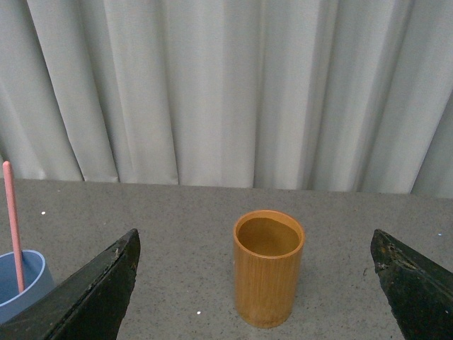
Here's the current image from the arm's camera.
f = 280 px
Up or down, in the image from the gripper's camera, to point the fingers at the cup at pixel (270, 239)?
down
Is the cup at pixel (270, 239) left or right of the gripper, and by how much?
4.9 cm right
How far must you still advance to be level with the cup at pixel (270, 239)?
20.7 cm
